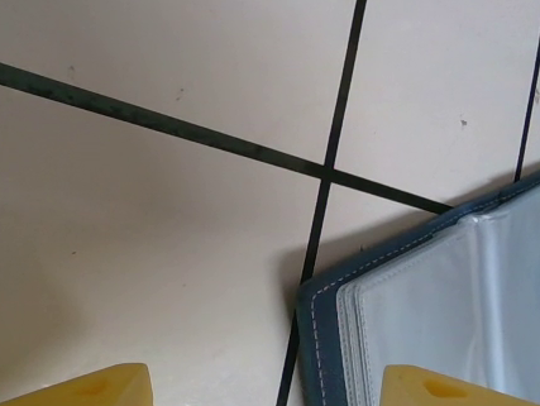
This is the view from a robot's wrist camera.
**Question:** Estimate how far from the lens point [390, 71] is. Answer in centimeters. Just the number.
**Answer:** 15.3

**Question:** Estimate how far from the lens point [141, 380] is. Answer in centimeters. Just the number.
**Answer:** 8.7

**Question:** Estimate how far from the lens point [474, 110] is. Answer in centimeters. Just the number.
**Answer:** 18.0

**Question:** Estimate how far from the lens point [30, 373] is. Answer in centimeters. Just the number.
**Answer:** 9.9

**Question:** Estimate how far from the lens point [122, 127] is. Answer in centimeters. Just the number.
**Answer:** 10.6

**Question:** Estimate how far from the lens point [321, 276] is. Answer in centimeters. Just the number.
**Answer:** 13.3

